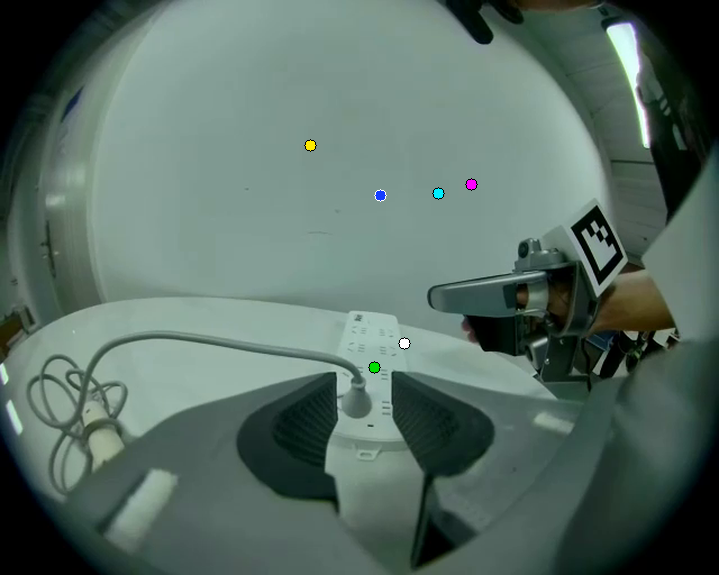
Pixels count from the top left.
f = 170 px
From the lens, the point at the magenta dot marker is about 0.358 m away.
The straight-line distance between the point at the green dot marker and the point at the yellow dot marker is 0.412 m.
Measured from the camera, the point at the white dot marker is 0.275 m away.
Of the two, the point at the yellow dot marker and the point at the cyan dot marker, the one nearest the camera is the point at the yellow dot marker.
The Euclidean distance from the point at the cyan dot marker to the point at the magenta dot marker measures 0.112 m.
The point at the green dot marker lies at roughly 0.189 m from the camera.
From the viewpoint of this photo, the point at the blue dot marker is 0.340 m away.
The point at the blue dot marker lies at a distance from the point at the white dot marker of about 0.302 m.
